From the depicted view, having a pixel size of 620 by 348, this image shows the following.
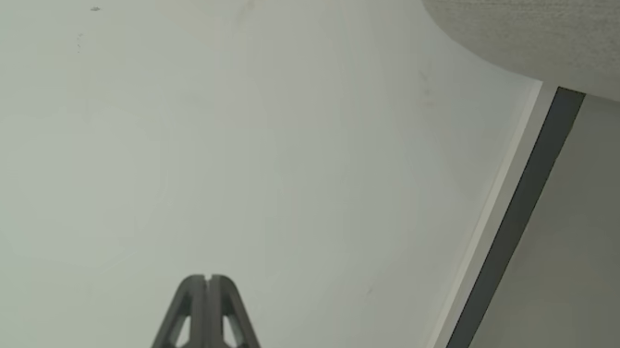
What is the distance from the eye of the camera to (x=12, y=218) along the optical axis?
0.511 metres

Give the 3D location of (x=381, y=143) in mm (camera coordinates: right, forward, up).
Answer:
(83, 600, 35)

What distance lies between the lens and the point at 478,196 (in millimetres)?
655

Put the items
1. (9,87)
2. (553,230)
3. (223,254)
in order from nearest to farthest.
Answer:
(9,87), (223,254), (553,230)

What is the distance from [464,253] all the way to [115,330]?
0.513 m

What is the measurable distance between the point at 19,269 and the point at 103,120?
0.786 ft

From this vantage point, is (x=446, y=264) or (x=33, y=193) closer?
(x=33, y=193)

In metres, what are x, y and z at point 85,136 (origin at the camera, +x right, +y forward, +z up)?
(-0.263, 0.508, 0.049)

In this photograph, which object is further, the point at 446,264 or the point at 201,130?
the point at 446,264

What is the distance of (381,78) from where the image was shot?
0.575 metres

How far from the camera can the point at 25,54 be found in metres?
0.468

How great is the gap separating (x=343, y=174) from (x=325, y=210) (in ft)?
0.172

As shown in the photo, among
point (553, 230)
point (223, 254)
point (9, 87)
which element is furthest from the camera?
point (553, 230)

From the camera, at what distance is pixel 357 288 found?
659mm

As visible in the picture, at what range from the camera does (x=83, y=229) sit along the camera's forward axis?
0.538 meters

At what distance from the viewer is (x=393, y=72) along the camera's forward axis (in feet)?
1.891

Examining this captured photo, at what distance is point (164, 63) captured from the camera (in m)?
0.509

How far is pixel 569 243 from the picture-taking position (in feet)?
2.104

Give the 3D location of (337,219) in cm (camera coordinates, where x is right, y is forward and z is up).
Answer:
(3.5, 61.8, -6.0)

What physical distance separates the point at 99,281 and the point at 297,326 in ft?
0.979

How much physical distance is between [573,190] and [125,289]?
0.604 metres

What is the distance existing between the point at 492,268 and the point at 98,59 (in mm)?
593

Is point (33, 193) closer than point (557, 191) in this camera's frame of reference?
Yes
